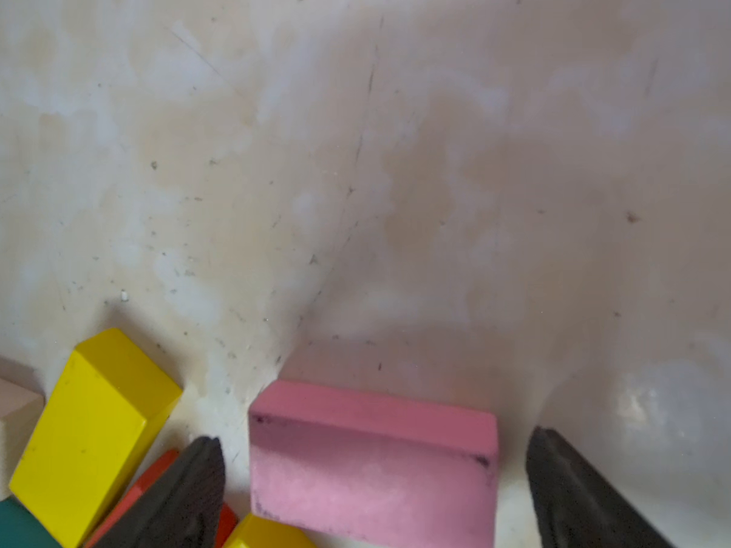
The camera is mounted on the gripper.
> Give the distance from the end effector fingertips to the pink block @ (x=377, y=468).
7mm.
